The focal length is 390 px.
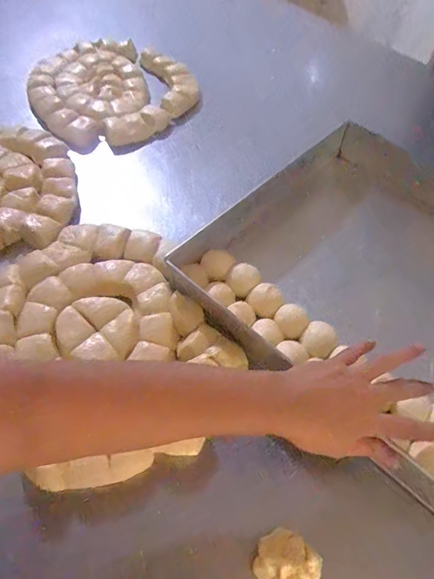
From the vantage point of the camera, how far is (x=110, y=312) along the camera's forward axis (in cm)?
45.6

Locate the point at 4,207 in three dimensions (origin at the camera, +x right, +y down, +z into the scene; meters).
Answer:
(-0.293, -0.113, 0.544)

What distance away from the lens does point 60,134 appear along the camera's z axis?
675mm

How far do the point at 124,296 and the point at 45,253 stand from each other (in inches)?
4.85

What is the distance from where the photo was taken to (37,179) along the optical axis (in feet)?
1.883

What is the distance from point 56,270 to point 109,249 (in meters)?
0.069

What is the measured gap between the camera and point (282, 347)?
17.36 inches

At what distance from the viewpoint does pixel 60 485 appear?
0.362m

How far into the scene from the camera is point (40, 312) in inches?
17.66

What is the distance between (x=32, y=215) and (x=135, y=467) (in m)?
0.356

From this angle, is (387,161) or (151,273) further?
(387,161)

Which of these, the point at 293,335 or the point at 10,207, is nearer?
the point at 293,335

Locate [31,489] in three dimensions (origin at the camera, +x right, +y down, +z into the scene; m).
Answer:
(-0.171, 0.184, 0.363)

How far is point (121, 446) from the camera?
0.995ft

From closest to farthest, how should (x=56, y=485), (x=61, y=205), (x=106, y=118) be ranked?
(x=56, y=485), (x=61, y=205), (x=106, y=118)

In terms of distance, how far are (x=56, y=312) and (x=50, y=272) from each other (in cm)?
6.0

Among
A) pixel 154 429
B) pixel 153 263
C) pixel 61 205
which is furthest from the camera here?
pixel 61 205

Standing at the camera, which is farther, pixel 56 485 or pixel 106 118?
pixel 106 118

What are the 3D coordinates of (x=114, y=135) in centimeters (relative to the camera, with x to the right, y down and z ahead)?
(-17.6, -26.3, 67.6)

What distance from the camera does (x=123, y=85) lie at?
71.0 cm

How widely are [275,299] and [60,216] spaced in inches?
12.52

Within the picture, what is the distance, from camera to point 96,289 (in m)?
0.469

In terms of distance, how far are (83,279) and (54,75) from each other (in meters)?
0.486
